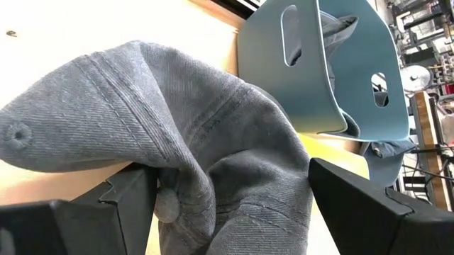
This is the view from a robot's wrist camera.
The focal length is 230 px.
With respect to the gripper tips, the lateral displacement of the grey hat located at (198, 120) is 0.025 meters to the left.
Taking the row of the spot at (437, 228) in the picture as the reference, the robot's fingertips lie above it.
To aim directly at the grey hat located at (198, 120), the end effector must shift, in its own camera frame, up.
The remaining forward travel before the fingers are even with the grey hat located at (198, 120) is 0.010 meters.
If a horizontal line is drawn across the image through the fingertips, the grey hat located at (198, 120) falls above it.
